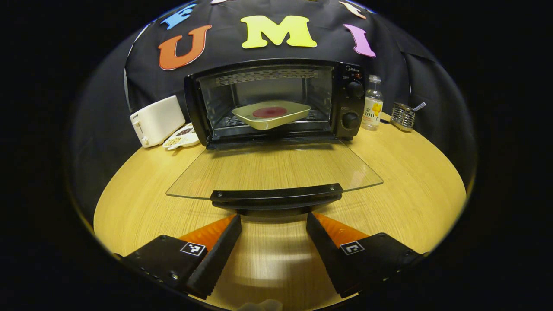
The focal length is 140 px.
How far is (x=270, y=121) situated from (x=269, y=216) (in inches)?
6.29

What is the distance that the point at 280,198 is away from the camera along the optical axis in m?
0.113

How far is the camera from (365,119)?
0.301 meters

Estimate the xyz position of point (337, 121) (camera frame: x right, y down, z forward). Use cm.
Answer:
(11.2, -7.8, 22.2)

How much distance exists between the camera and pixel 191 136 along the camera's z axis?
12.84 inches

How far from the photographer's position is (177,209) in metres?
0.153

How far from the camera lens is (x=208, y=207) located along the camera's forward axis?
15.9 centimetres

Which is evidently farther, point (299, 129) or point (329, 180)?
point (299, 129)

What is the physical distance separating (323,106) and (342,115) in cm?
5.2

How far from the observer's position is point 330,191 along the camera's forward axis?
112 millimetres

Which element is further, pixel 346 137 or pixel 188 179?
pixel 346 137

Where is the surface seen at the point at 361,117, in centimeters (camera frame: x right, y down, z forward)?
(16.3, -9.0, 21.3)

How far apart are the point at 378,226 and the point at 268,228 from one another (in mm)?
131

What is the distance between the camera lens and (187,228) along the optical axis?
0.421 feet

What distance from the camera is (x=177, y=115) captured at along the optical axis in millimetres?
427

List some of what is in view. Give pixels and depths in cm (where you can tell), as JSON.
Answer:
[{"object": "toaster", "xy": [156, 120]}, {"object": "oven", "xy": [276, 101]}, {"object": "wooden table", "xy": [410, 172]}, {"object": "glass door", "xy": [276, 166]}, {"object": "door handle", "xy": [276, 194], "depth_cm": 11.5}]

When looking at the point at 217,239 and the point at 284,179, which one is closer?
the point at 217,239

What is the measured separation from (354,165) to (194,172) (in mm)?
283
